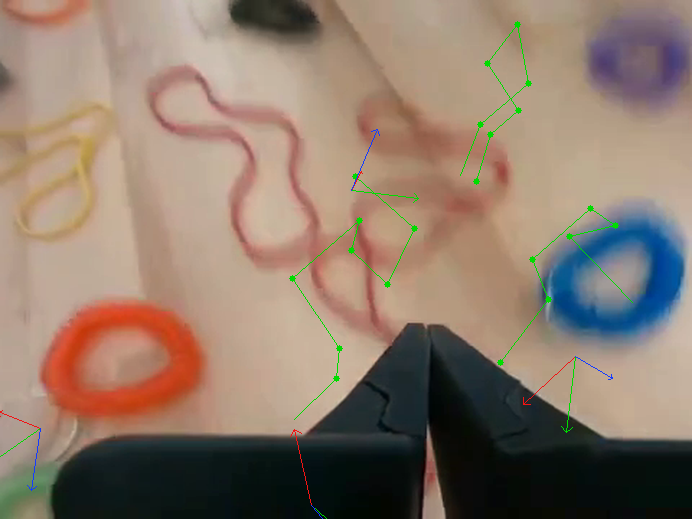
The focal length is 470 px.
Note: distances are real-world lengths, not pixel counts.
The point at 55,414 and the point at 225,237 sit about 0.09 m from each other.
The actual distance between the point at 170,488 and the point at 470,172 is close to 0.19 m.
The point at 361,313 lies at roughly 0.18 m from the camera.
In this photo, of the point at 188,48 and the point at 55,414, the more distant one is the point at 188,48.
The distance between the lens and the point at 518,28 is 0.25 m.
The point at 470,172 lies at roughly 0.20 m from the camera.
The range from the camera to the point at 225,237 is 0.21 m.
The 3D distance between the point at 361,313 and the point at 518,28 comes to 0.19 m.
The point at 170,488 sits 0.04 m from the camera.
